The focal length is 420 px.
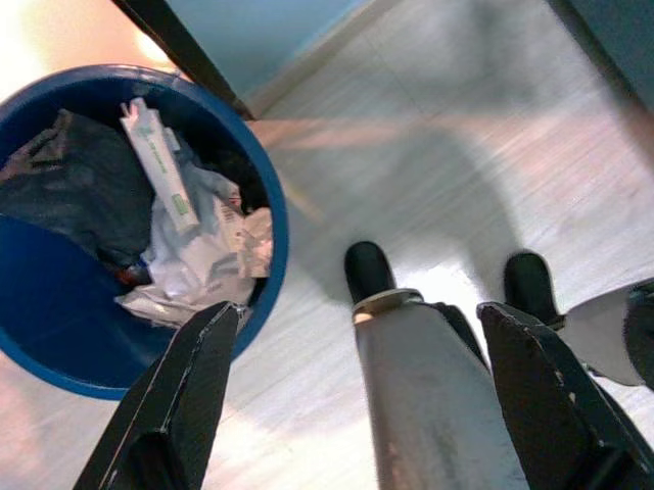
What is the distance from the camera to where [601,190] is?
0.65 m

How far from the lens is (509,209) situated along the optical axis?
64.6 cm

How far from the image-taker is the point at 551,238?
25.55 inches

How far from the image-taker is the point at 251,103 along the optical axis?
23.35 inches

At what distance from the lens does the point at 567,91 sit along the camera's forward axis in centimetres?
65.2

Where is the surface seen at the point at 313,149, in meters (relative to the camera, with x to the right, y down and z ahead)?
(-0.028, -0.148, 0.649)

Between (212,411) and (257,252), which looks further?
(257,252)

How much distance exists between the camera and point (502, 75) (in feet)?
2.14

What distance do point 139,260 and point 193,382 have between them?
17.01 inches

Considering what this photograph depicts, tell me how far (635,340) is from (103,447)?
400 mm

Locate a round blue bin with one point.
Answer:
(268,219)

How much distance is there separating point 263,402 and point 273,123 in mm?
440

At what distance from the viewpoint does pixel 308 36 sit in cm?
55.5

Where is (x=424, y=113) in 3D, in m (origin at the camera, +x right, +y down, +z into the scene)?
(0.145, -0.204, 0.648)

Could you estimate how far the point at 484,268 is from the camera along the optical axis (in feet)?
2.13

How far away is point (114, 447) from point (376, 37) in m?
0.69

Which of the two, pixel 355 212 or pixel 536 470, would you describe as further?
pixel 355 212

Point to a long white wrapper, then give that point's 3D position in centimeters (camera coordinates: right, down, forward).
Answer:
(159, 159), at (-16.6, -8.2, 40.2)

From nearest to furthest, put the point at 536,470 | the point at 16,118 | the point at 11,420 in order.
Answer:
1. the point at 536,470
2. the point at 16,118
3. the point at 11,420
